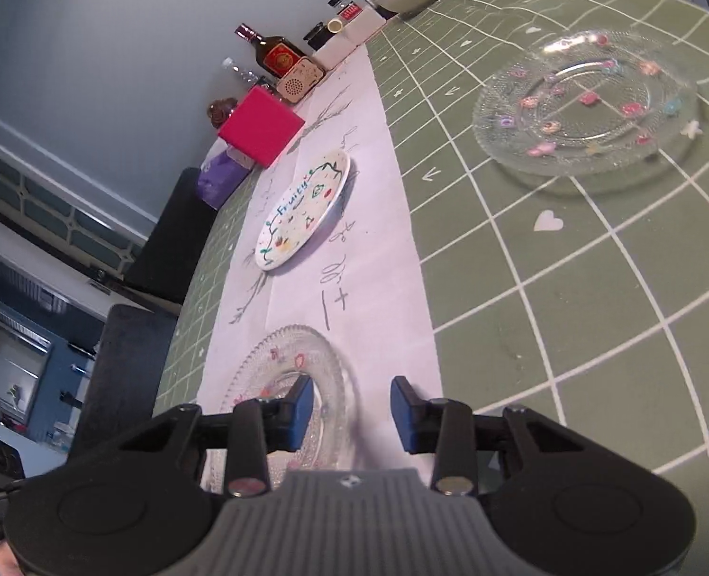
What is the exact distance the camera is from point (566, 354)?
11.4 centimetres

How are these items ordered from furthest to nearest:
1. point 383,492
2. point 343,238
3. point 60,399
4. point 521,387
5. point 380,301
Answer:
point 60,399
point 343,238
point 380,301
point 521,387
point 383,492

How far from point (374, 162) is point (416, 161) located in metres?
0.059

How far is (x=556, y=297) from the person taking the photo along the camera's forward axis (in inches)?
5.01

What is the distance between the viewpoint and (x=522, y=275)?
144mm

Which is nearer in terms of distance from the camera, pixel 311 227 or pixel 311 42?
pixel 311 227

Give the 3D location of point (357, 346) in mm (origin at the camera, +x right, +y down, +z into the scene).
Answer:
(1, 33, 202)

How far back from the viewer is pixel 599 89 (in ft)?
0.483

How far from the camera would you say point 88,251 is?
147.6 cm

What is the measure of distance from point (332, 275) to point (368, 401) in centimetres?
11.0

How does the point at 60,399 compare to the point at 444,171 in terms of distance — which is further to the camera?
the point at 60,399

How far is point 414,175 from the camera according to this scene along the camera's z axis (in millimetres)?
246

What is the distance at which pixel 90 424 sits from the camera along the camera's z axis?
1.412ft

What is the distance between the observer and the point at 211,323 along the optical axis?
1.395ft

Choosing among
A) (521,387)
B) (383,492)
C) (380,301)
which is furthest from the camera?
(380,301)

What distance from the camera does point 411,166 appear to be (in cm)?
25.4

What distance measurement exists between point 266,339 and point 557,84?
284mm

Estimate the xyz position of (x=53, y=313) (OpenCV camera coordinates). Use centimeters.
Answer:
(-178.5, 13.2, 153.7)

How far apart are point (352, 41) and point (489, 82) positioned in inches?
23.36

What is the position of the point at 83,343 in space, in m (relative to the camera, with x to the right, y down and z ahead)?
(-1.740, 0.339, 1.768)

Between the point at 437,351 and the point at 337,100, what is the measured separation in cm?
48.3

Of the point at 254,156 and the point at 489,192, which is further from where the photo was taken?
the point at 254,156

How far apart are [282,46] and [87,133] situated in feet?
2.374
